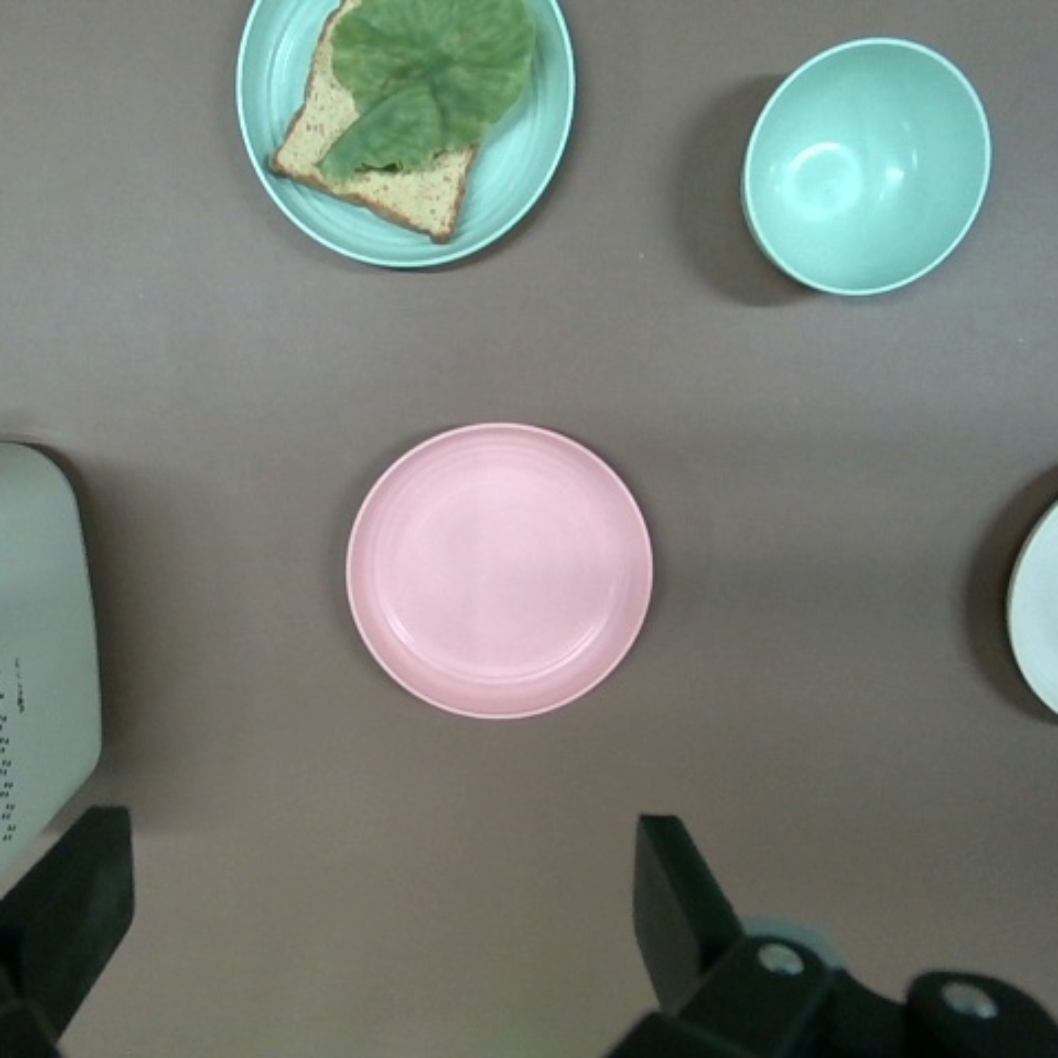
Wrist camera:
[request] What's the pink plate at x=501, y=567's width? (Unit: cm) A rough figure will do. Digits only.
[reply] 20
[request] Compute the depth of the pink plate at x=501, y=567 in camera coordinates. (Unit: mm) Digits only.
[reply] 577
